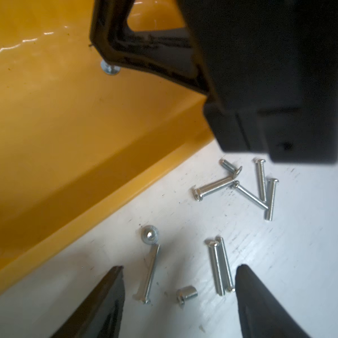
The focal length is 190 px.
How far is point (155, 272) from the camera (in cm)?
12.5
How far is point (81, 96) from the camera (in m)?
0.14
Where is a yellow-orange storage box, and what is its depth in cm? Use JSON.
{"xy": [2, 132], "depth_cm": 12.7}
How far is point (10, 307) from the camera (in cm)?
10.6
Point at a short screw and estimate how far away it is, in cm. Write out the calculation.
Location: (187, 295)
Edges: (177, 300), (194, 287)
Apparent size = √((194 - 177)² + (300 - 287)²) = 21 px
Real size ≈ 1.3 cm
Distance from the camera = focal length × real size / apparent size = 190 × 1.3 / 21 = 11.8 cm
